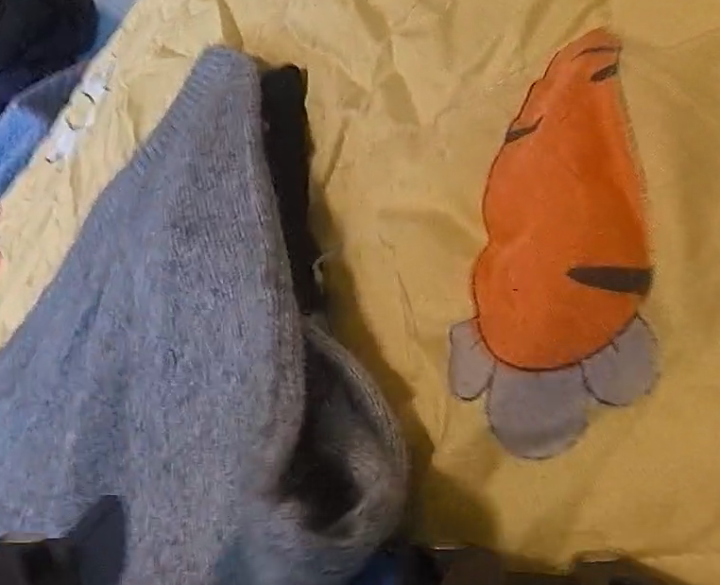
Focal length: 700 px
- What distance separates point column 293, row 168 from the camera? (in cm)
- 23 cm.
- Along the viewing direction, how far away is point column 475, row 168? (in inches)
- 7 in.
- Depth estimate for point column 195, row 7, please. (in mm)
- 392 mm.
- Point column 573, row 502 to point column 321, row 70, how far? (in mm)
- 185 mm.
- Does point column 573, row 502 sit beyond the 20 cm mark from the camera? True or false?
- False.
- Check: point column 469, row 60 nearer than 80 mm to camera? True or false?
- False.
